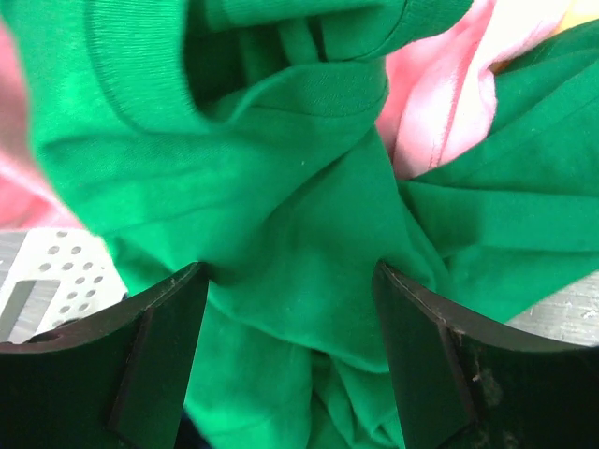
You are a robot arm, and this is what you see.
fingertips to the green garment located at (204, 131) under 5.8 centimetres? No.
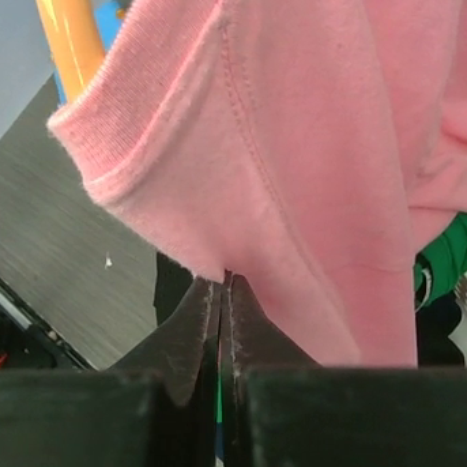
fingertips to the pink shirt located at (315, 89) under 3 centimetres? No.
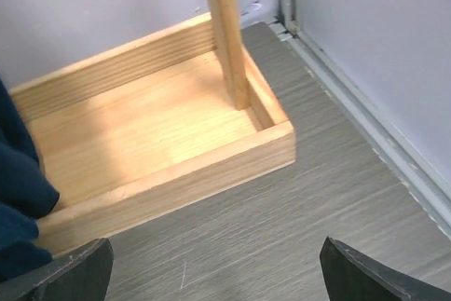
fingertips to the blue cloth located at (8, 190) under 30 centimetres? Yes.
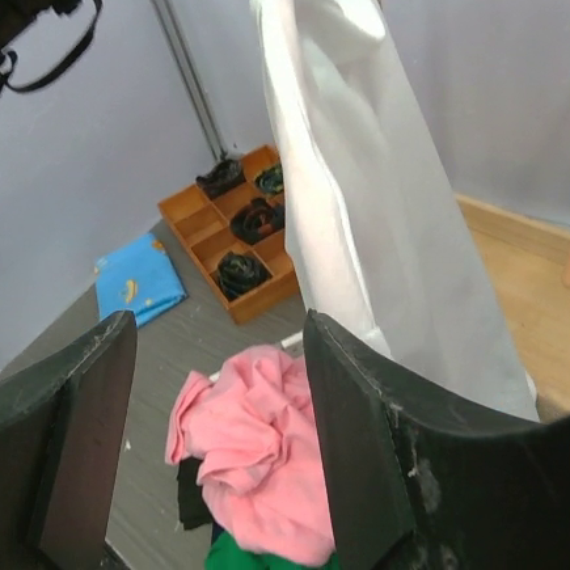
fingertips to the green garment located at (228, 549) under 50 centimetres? Yes.
